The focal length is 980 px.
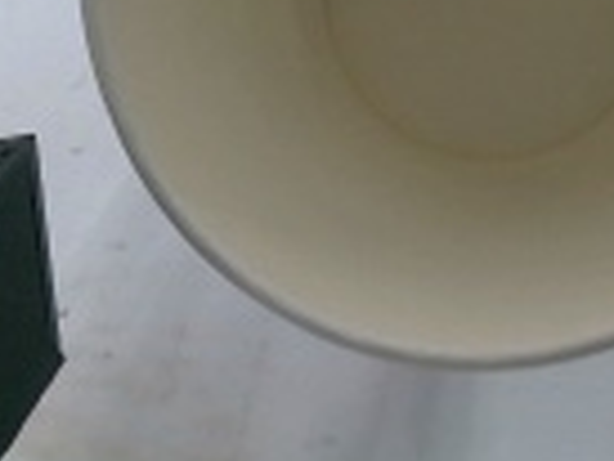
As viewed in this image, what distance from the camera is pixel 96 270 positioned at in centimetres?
28.9

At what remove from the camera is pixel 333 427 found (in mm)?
246

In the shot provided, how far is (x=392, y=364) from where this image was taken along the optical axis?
26.4cm

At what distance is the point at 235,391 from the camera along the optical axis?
254mm

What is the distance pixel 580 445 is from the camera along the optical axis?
9.64 inches

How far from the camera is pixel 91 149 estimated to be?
13.35 inches

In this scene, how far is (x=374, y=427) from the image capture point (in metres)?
0.247

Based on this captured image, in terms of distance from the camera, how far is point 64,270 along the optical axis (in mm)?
289

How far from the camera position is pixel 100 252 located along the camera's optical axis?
11.63 inches

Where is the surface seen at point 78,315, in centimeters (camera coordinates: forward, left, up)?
(27.4, 6.3, -2.3)

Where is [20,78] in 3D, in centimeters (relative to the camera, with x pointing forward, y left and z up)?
(37.5, 10.9, 5.8)
